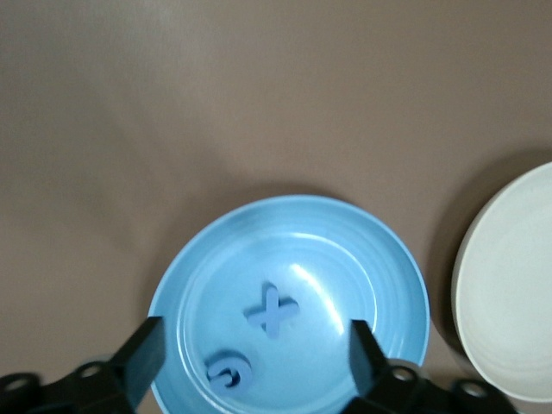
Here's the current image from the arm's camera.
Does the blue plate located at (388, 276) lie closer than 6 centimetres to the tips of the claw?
no
